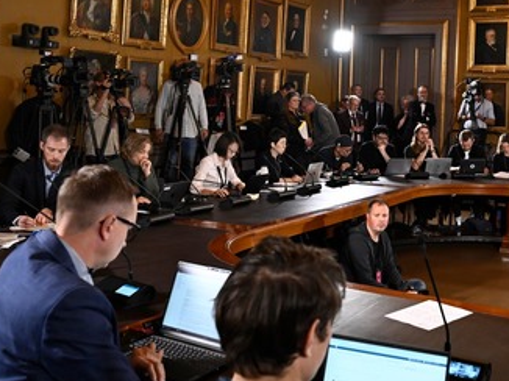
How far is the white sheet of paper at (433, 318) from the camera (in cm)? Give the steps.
Endpoints: (385, 316), (472, 313)
Real span: about 34.4 cm
Span in pixels = sqrt((472 - 385)^2 + (316 - 313)^2) = 87 px
Focal length: about 680 px
Depth = focal length * real span / span in pixels = 680 * 34.4 / 87 = 268.9 cm
